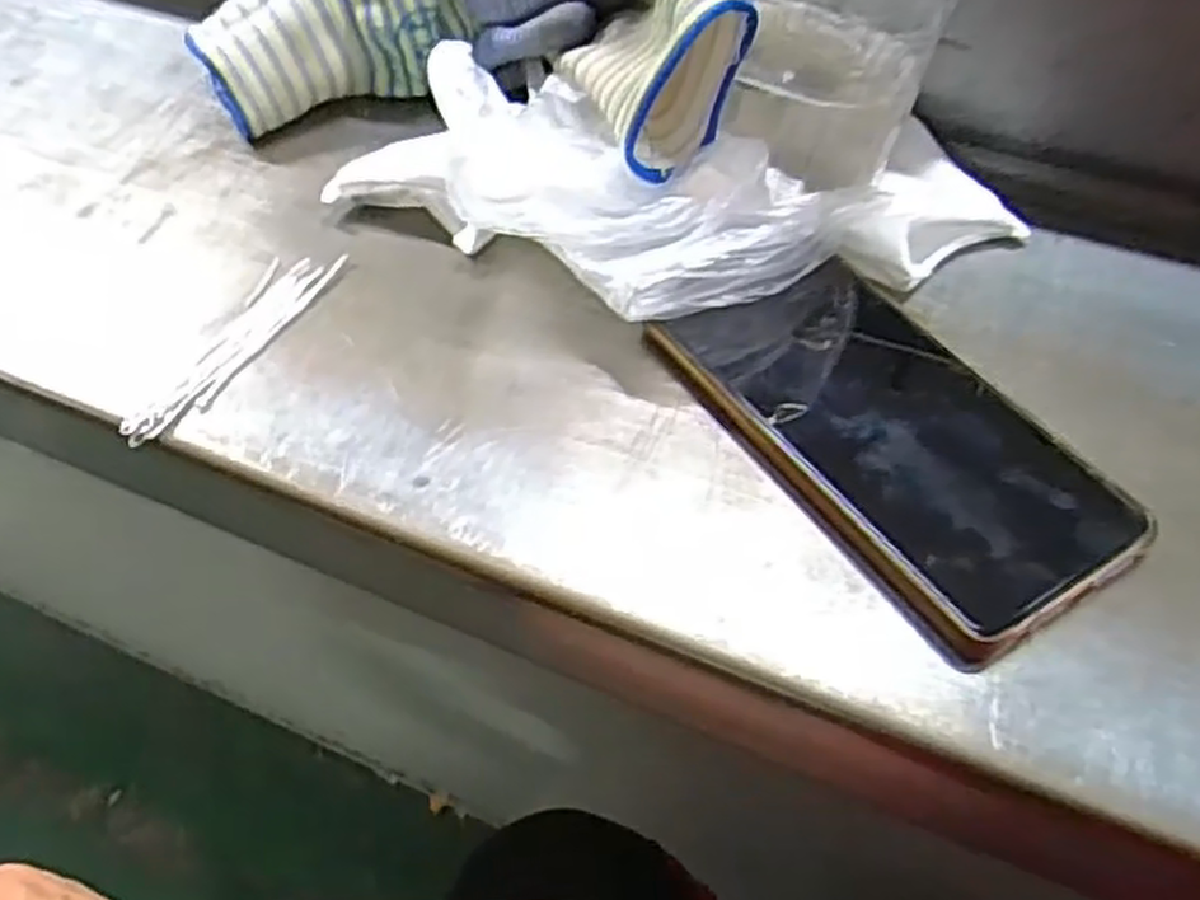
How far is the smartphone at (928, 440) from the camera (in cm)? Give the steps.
Edge pixels: (761, 298), (1066, 610)
True span across the view: about 14.4 cm
Apparent span = sqrt((1066 - 761)^2 + (610 - 298)^2) = 436 px
Focal length: about 990 px
Distance from the camera = focal length * true span / apparent span = 990 * 14.4 / 436 = 32.7 cm
